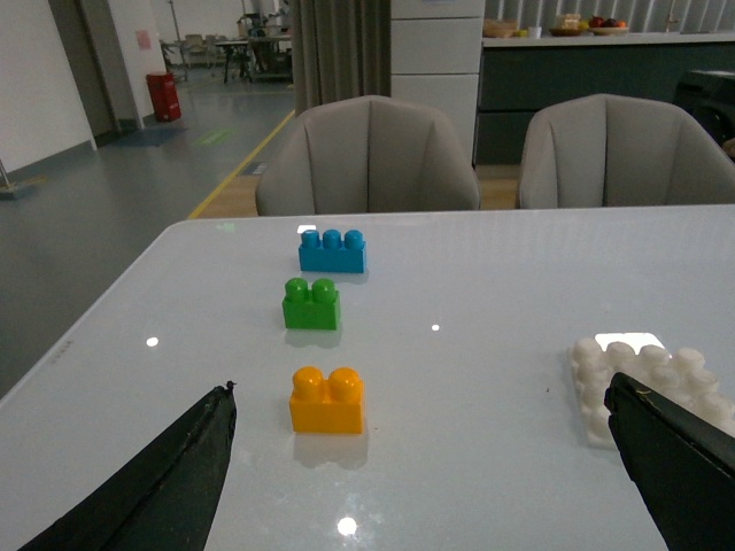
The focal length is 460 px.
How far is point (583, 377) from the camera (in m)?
0.448
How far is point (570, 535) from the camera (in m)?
0.332
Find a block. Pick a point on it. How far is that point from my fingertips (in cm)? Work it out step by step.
Where the fingertips would meet: pixel (408, 379), depth ~ 10.2 cm
Block: pixel (325, 406), depth ~ 40.3 cm
Forward = object depth - fingertip depth = 40.3 - 10.2 = 30.1 cm
Right of the fingertips ~ -4.6 cm
Down from the fingertips ~ 8.8 cm
Straight-line distance = sqrt(forward**2 + right**2 + down**2) = sqrt(30.1**2 + (-4.6)**2 + 8.8**2) = 31.7 cm
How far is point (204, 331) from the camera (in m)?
0.571
